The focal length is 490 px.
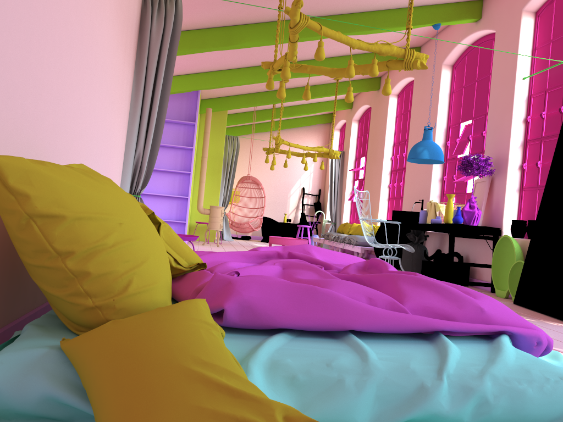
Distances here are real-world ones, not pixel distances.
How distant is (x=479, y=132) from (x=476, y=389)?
20.9 feet

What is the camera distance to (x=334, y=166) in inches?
524

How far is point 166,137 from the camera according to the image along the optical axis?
30.7ft

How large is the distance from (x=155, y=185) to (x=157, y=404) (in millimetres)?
8553

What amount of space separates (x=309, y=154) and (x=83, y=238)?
9.60 metres

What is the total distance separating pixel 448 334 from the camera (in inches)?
79.4

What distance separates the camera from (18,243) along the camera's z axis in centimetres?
150

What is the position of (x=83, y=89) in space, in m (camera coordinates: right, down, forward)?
(-1.16, -0.74, 2.86)

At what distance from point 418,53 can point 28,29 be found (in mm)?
3852

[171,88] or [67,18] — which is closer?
[67,18]

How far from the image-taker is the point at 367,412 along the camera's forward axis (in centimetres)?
149

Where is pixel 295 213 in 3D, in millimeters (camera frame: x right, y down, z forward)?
(434, -98, 15079)

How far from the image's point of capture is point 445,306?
80.9 inches

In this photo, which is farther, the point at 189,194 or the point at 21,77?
the point at 189,194

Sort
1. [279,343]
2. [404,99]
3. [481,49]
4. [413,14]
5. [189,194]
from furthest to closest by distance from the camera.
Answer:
[404,99] > [189,194] > [481,49] > [413,14] > [279,343]

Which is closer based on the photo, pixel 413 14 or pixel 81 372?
pixel 81 372

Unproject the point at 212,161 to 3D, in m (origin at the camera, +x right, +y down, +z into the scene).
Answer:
(-1.62, -1.30, 11.42)

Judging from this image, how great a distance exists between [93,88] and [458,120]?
6.33 m

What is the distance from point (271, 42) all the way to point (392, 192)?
486 cm

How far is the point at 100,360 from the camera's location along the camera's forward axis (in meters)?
1.26

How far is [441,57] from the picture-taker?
8.22 meters

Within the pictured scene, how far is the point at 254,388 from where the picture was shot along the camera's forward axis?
119 centimetres

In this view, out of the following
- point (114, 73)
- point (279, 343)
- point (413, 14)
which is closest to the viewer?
point (279, 343)
